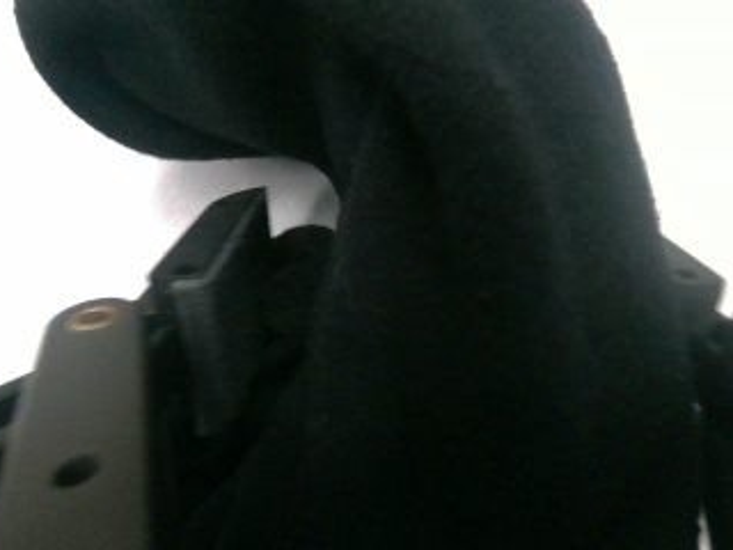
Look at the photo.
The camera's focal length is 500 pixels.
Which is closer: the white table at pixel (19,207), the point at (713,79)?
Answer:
The white table at pixel (19,207).
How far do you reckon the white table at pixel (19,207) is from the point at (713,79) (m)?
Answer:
0.199 meters.
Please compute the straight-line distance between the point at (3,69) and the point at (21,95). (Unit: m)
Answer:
0.009 meters.
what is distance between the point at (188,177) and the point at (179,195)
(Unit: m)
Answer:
0.005 meters.
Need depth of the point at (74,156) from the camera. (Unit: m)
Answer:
0.129 meters.
